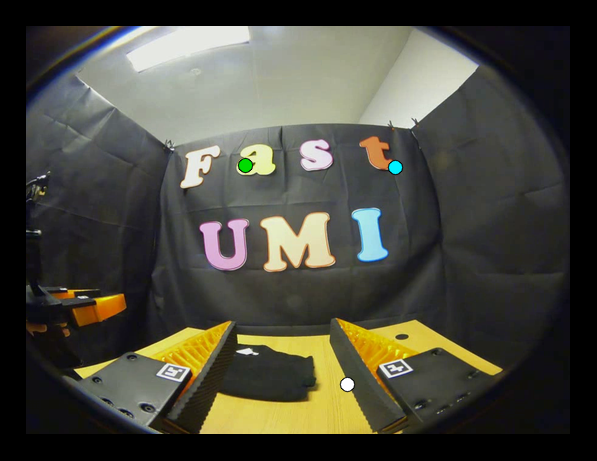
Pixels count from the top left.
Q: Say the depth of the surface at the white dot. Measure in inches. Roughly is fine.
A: 13
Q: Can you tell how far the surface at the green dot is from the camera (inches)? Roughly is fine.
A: 43
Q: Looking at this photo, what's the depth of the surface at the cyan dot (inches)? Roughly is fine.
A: 41
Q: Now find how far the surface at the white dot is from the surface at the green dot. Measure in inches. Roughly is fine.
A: 48
